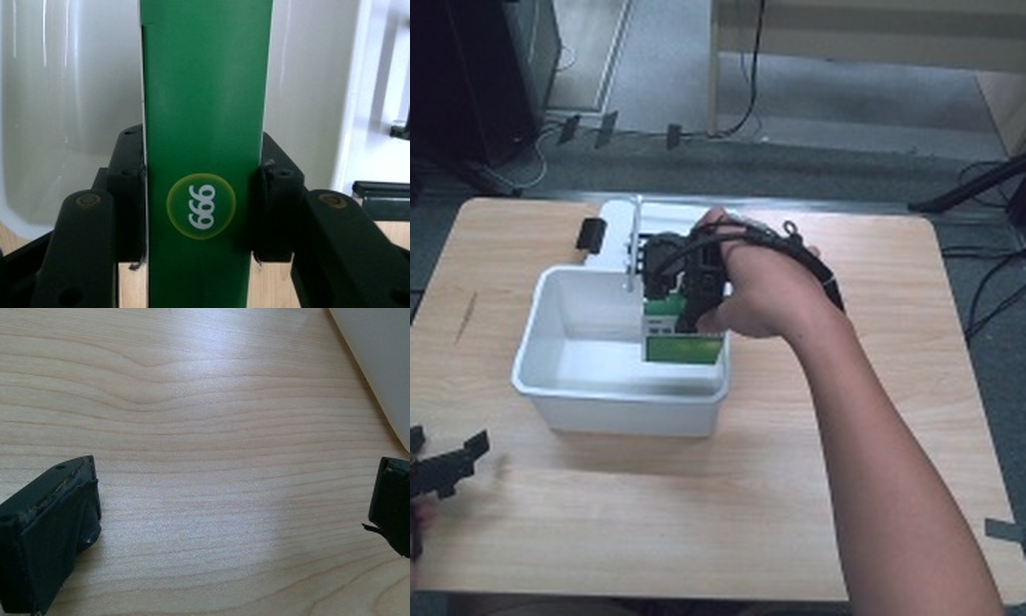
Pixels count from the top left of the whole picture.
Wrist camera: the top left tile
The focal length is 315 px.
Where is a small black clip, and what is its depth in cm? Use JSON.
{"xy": [386, 200], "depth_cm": 28.2}
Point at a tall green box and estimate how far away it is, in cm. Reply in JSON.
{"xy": [205, 127], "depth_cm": 7.8}
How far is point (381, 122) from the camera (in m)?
0.281
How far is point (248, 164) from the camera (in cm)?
8.1
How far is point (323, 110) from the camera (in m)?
0.173
